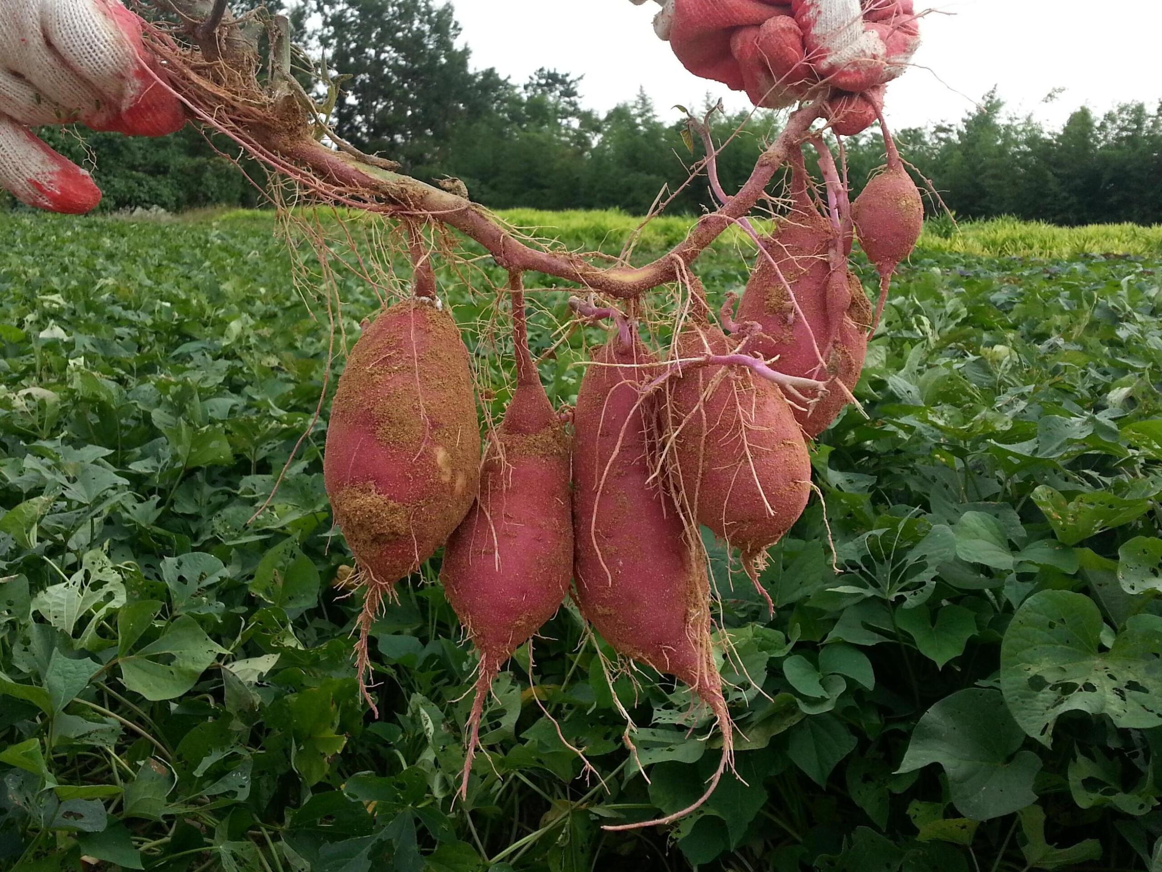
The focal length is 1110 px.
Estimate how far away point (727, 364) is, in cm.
54.9
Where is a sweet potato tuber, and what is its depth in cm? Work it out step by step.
Position in the image: (514, 535)
Edges: (465, 793), (517, 294)
Size in the image = √((517 − 465)² + (793 − 294)²) = 502 px
Actual size ≈ 26.5 cm
Distance = focal length × actual size / size in the image = 1110 × 26.5 / 502 = 58.6 cm
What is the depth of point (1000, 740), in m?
0.674
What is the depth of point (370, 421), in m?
0.548
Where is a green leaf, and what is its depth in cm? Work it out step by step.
Position in the image: (975, 754)
Edges: (933, 706), (1023, 807)
Size in the image = √((1023 − 933)² + (807 − 706)²) = 135 px
Actual size ≈ 8.2 cm
Distance = focal length × actual size / size in the image = 1110 × 8.2 / 135 = 67.4 cm
